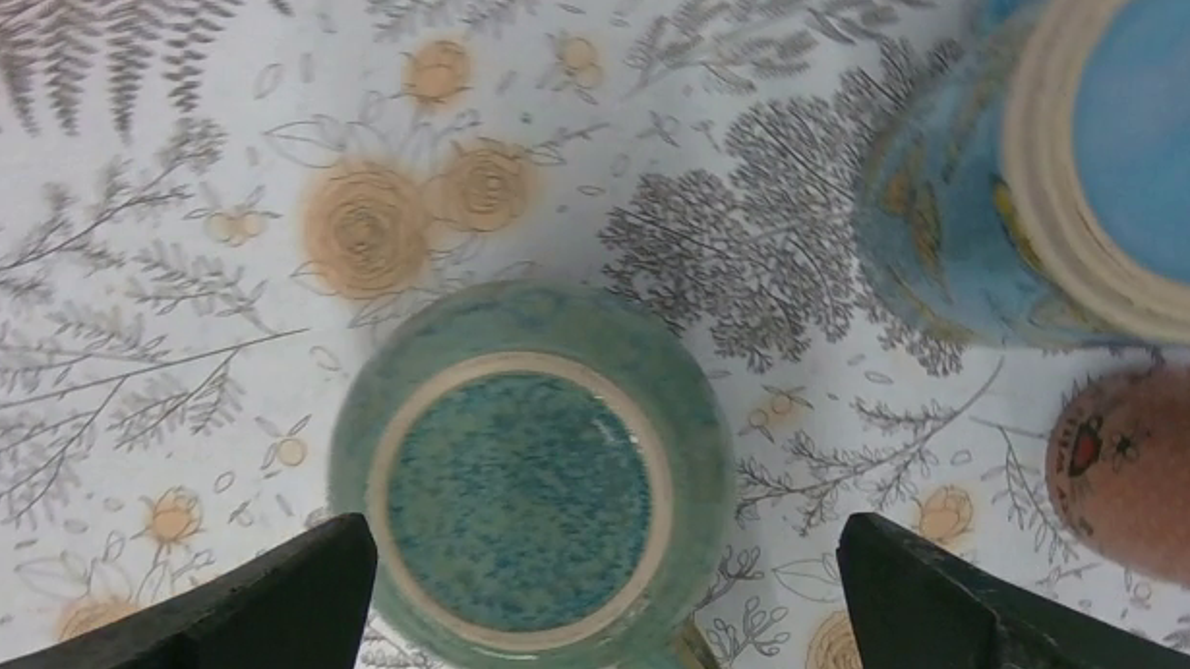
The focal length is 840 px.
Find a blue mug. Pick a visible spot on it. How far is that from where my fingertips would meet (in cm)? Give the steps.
Where the fingertips would meet: at (605, 534), depth ≈ 14.9 cm
Blue mug: at (536, 474), depth ≈ 19.2 cm
Forward = object depth - fingertip depth = 19.2 - 14.9 = 4.3 cm
Right of the fingertips ≈ -1.6 cm
Down from the fingertips ≈ -0.8 cm
Straight-line distance = √(forward² + right² + down²) = √(4.3² + (-1.6)² + (-0.8)²) = 4.7 cm
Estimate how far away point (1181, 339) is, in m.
0.164
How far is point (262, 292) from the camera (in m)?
0.276
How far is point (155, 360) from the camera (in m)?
0.278
